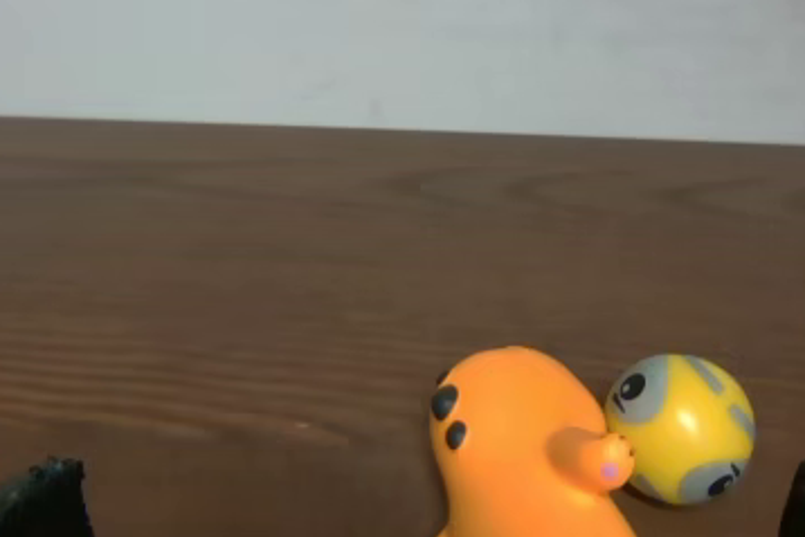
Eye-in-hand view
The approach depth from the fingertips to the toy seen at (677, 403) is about 0.155 m.
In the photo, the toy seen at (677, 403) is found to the right of the gripper.
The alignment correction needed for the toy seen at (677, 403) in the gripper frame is 0.098 m right and 0.106 m down.
